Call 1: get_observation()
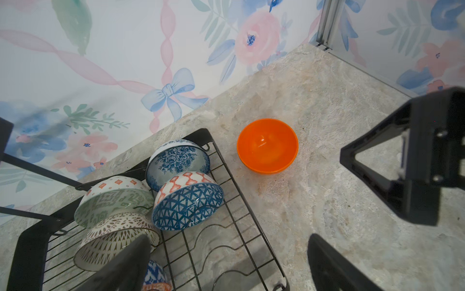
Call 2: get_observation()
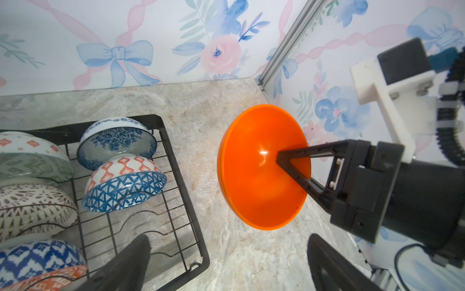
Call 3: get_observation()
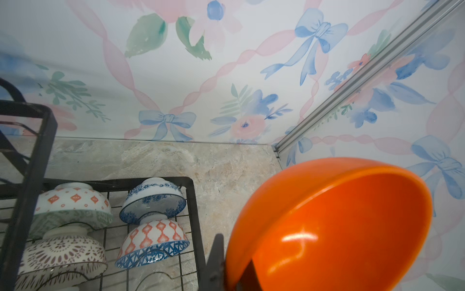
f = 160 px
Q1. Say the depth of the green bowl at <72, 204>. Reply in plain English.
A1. Somewhere near 22.6 cm.

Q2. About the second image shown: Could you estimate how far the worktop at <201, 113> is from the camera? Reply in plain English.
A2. Close to 47.2 cm.

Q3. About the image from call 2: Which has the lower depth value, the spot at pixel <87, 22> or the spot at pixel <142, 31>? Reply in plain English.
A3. The spot at pixel <87, 22> is closer.

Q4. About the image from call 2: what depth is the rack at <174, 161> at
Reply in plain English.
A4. Maybe 32.7 cm.

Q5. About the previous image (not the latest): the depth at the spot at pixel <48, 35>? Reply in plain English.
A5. 28.5 cm.

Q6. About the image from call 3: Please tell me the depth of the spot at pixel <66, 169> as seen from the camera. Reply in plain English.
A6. 33.8 cm or so.

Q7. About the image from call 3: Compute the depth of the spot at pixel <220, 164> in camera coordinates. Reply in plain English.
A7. Estimated at 53.2 cm.

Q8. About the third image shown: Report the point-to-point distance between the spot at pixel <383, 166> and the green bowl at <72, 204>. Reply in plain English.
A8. Close to 32.8 cm.

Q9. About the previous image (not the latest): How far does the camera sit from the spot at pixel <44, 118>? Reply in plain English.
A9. The spot at pixel <44, 118> sits about 31.9 cm away.

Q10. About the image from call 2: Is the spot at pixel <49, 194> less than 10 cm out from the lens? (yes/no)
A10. No

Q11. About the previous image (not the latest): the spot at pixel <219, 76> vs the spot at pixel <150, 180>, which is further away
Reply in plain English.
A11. The spot at pixel <219, 76> is further.

